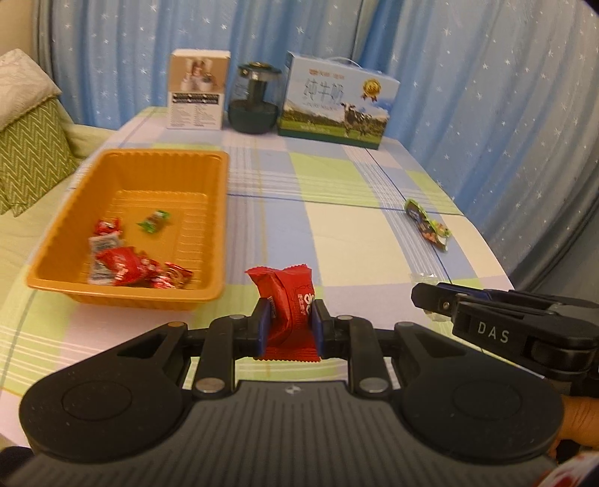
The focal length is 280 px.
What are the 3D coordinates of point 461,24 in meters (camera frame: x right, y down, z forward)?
(0.523, -0.658, 0.552)

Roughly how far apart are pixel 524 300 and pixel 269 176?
0.438 m

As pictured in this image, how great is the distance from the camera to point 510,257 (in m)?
0.972

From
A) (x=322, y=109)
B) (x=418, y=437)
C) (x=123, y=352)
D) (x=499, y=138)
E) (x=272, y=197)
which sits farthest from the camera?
(x=499, y=138)

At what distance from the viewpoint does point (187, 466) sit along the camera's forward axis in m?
0.034

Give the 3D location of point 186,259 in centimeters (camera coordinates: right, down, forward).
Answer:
(-13.0, 2.7, 32.7)

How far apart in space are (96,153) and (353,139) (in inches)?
24.01

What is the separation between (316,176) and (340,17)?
0.499 metres

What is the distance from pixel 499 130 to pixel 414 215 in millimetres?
707

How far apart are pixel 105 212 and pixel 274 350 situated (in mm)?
351

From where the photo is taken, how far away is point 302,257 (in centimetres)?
37.0

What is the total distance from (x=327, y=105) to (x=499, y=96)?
2.089 feet

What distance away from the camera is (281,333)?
13.6 cm

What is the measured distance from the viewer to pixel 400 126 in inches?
33.03

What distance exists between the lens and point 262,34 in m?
0.714

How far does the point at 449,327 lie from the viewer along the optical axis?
0.319 meters

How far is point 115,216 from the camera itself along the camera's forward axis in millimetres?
349

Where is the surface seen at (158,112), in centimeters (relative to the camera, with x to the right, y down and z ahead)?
(-36.9, -34.4, 65.5)

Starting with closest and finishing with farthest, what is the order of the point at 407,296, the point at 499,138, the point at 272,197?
the point at 407,296 → the point at 272,197 → the point at 499,138

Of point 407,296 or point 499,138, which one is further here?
point 499,138

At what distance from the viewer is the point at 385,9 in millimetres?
611

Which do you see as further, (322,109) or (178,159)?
(322,109)

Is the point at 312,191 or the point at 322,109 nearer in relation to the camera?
the point at 312,191
